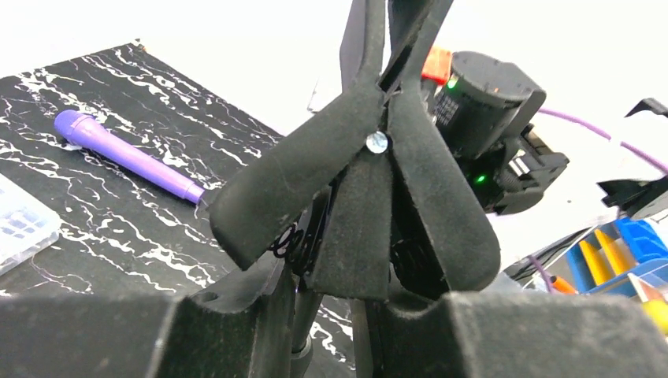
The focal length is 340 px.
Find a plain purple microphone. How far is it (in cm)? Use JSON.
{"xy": [84, 133], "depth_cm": 49.5}
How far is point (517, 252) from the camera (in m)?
0.460
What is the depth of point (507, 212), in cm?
28.7
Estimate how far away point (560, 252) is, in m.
0.722
